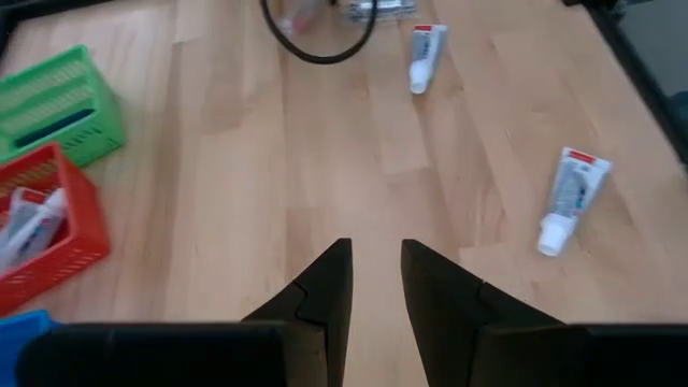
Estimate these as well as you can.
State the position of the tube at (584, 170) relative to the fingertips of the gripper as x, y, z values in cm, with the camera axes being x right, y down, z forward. 18.6, -4.1, 17.6
